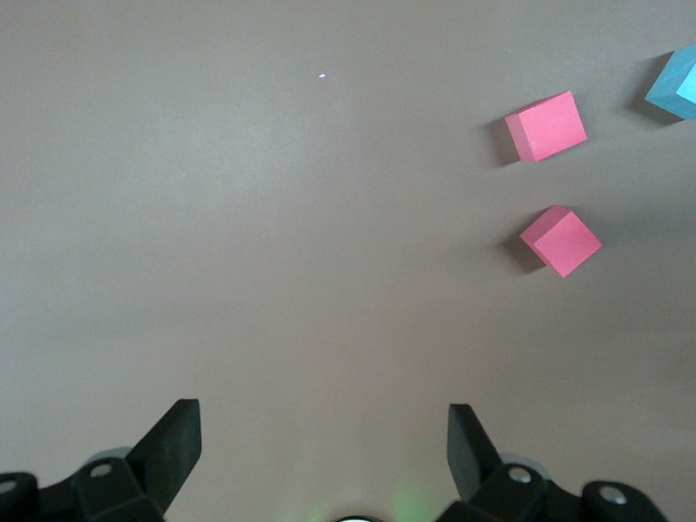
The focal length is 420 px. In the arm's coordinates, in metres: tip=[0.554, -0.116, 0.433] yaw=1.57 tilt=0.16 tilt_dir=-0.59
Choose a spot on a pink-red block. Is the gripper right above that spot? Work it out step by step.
Pink-red block: pixel (559, 238)
Spot straight below the gripper: (371, 240)
Offset right in the image: about 0.231 m
Offset up in the image: about 0.010 m
Image right, in the arm's axes = (cos(yaw), sin(yaw)) = (cos(1.57), sin(1.57)) = (0.001, 1.000)
Image up, in the arm's axes = (-sin(yaw), cos(yaw)) = (-1.000, 0.001)
Move = offset right * image right + offset up * image up = 0.231 * (0.001, 1.000) + 0.010 * (-1.000, 0.001) = (-0.010, 0.231) m
Target = tip + move = (0.554, -0.116) + (-0.010, 0.231) = (0.544, 0.115) m
Length of the move = sqrt((-0.010)^2 + 0.231^2) = 0.231 m
Lined up (within 0.02 m)? 0.231 >= 0.02, so no
